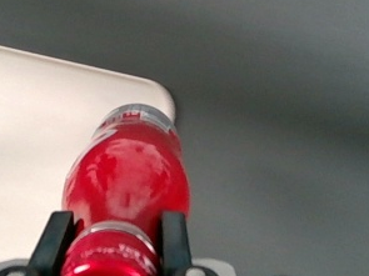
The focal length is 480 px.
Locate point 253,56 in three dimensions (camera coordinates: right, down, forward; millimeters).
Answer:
(73, -87, 514)

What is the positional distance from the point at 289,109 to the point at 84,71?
0.729 ft

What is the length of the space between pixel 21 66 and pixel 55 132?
0.273 ft

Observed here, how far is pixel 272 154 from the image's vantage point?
51.9 cm

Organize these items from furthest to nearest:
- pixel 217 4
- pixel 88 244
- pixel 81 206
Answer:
pixel 217 4 > pixel 81 206 > pixel 88 244

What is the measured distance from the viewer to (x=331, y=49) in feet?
1.683

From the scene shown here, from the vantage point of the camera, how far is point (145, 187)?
0.158 m

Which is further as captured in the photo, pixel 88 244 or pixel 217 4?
pixel 217 4

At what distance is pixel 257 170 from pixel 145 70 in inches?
6.19

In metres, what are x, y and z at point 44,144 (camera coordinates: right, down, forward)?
(-0.153, 0.007, 0.520)

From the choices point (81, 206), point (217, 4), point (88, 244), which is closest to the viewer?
point (88, 244)

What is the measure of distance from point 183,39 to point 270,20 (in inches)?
3.74

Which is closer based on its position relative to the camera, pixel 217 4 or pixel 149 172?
pixel 149 172

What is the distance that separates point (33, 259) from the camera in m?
0.122

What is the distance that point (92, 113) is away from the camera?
1.700 feet

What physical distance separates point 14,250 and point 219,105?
271 millimetres

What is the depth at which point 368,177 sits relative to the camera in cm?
51.9

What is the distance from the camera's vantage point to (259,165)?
0.519 m

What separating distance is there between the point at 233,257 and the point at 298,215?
8.0 cm

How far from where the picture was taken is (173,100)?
51.7cm

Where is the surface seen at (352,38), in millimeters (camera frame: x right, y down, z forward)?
(175, -106, 512)

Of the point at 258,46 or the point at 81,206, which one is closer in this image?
the point at 81,206

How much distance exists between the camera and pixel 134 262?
4.60 inches
